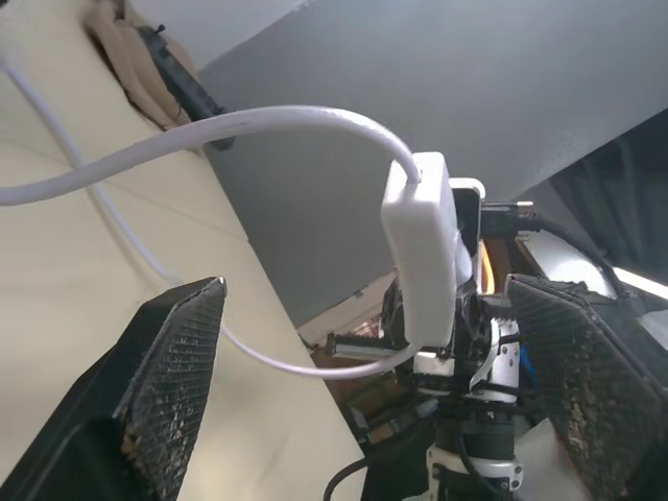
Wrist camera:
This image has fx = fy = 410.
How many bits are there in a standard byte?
eight

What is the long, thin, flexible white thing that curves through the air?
It is a white cable.

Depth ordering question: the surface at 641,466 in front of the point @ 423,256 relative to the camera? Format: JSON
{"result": true}

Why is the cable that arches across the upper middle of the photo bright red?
It isn't red; that cable is white.

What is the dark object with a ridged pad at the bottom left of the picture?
a gripper finger

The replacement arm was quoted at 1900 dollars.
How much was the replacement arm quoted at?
1900 dollars

